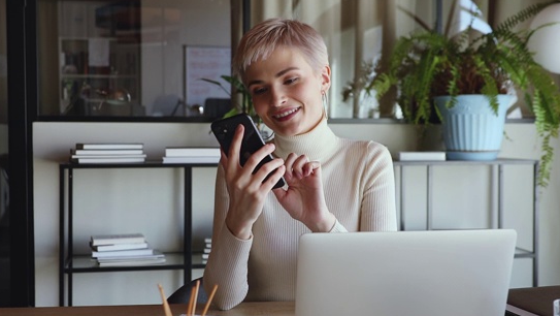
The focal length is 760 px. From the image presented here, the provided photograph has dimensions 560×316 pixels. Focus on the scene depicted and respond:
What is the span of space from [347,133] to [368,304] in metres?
2.67

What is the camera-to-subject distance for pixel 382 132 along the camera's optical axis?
3873 mm

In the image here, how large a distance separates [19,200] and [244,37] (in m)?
2.05

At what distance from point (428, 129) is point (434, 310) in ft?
8.99

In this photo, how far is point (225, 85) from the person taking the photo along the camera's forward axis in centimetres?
377

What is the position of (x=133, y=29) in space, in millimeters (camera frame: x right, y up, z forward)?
(-711, 624, 3735)

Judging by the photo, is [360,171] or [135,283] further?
[135,283]

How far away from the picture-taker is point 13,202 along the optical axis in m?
3.62

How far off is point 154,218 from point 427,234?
2636 millimetres

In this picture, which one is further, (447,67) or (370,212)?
(447,67)

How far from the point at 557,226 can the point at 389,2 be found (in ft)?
4.88

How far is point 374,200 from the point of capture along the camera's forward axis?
2037 millimetres

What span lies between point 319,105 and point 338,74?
1828mm

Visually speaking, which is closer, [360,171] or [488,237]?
[488,237]

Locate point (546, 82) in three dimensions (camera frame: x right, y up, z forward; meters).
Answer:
(1.25, 0.35, 3.55)

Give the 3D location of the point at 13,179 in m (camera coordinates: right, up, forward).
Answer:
(-1.24, -0.10, 3.61)

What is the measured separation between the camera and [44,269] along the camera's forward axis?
364 cm

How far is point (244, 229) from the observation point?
5.67ft

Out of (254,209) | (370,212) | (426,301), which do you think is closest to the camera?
(426,301)

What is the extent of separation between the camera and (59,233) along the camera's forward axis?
11.8 ft

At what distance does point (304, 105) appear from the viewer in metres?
2.01

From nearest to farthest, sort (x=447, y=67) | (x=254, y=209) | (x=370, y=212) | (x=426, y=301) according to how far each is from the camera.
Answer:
(x=426, y=301), (x=254, y=209), (x=370, y=212), (x=447, y=67)

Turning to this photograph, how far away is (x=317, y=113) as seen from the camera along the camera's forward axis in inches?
81.7
